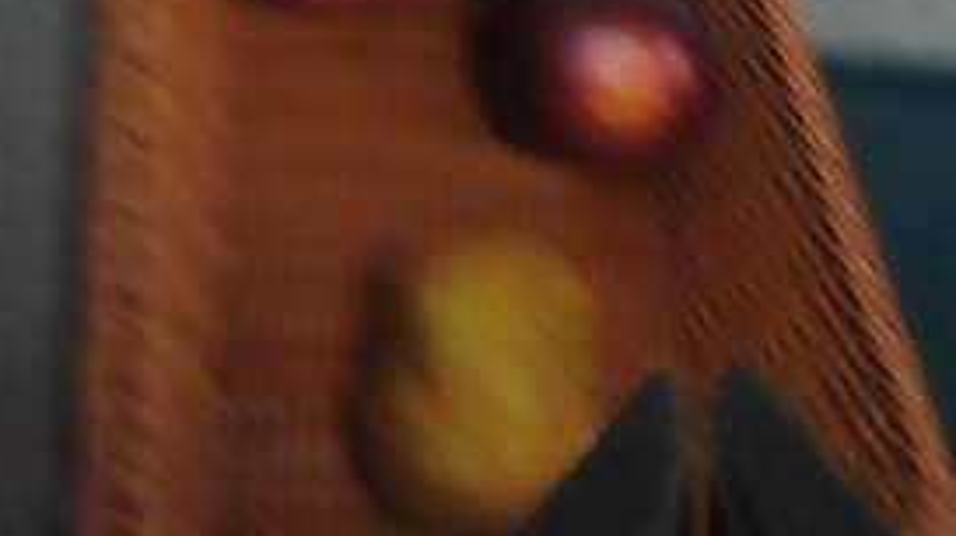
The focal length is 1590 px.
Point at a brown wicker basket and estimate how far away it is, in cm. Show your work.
Position in the image: (274, 145)
Edges: (89, 196), (856, 196)
Span in pixels = 856 - 89 = 767 px
Real span ~ 19.6 cm
Depth = focal length * real span / span in pixels = 1590 * 19.6 / 767 = 40.6 cm
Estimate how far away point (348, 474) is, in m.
0.384
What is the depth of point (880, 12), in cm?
59.9
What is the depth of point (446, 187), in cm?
45.1
